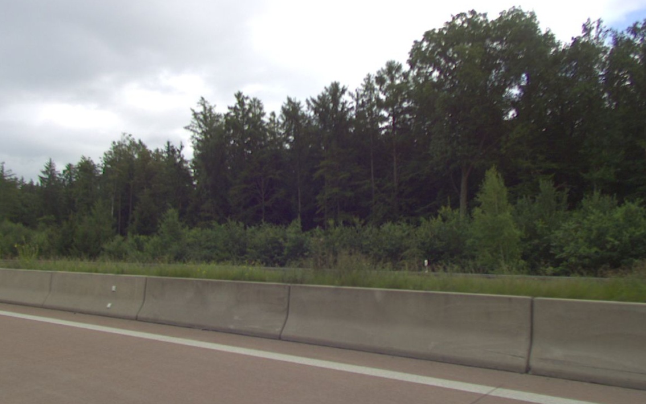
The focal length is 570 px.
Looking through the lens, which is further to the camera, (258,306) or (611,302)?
(258,306)

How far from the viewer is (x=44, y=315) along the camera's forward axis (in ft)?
36.6

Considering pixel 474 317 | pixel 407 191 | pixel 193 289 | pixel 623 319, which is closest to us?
pixel 623 319

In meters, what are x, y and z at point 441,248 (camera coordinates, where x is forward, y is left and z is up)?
(45.69, -9.27, -3.59)

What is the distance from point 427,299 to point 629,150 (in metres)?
67.6

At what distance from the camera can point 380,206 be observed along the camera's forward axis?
2855 inches

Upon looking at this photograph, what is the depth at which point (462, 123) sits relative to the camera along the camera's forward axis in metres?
64.3

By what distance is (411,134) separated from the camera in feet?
255

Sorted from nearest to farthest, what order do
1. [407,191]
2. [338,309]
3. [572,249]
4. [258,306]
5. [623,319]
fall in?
1. [623,319]
2. [338,309]
3. [258,306]
4. [572,249]
5. [407,191]

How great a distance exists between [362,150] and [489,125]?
2196cm

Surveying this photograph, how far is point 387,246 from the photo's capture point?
50001 mm

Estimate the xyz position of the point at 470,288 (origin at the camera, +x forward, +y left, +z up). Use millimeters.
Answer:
(7365, -1857, -1069)

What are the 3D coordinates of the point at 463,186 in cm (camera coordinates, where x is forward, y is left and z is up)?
(6496, -1545, 159)

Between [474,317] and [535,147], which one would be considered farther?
[535,147]

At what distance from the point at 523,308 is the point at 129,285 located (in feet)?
24.0

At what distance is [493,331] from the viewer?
677 centimetres

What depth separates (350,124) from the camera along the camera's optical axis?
7930 cm

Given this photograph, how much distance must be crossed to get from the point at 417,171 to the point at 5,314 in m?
66.2

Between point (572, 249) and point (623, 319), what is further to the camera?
point (572, 249)

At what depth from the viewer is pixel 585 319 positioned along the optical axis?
626 cm

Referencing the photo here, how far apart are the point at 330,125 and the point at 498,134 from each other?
2247cm

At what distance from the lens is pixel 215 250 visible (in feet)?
200

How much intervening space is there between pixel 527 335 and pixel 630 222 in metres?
37.5
